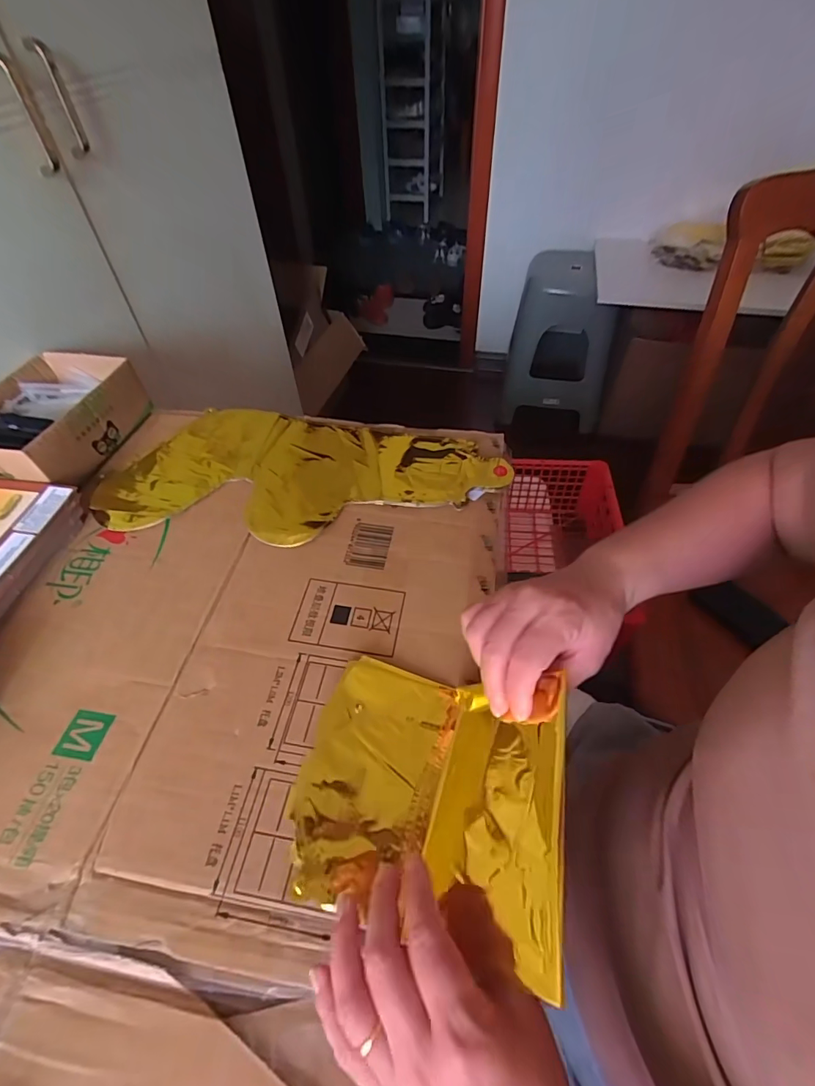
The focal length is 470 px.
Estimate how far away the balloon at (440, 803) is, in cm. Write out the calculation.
Opposite edges: (560, 679), (560, 1004)
Real size ≈ 20.6 cm
Size in pixels = 1004 - 679 = 325 px
Distance from the camera = focal length · real size / size in pixels = 470 · 20.6 / 325 = 29.8 cm
